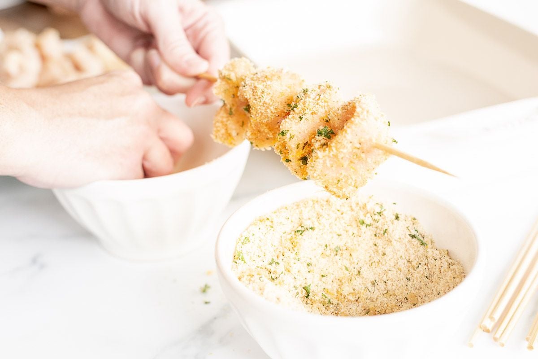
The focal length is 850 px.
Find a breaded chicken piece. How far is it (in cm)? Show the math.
Pixel: (349, 147)
Opposite edges: (327, 190), (374, 97)
Apparent size = √((374 − 327)² + (190 − 97)²) = 104 px
Real size ≈ 5.8 cm
Depth = focal length × real size / apparent size = 850 × 5.8 / 104 = 47.4 cm
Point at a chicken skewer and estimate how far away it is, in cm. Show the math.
Pixel: (305, 125)
Opposite edges: (200, 76), (447, 172)
Apparent size = √((447 − 200)² + (172 − 76)²) = 265 px
Real size ≈ 15.4 cm
Depth = focal length × real size / apparent size = 850 × 15.4 / 265 = 49.4 cm
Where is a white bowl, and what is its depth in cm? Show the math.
Pixel: (163, 197)
Opposite edges: (96, 236), (249, 144)
Apparent size = √((249 − 96)² + (236 − 144)²) = 179 px
Real size ≈ 12.3 cm
Depth = focal length × real size / apparent size = 850 × 12.3 / 179 = 58.4 cm
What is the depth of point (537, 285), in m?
0.530
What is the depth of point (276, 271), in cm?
48.6
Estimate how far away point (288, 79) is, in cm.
53.2
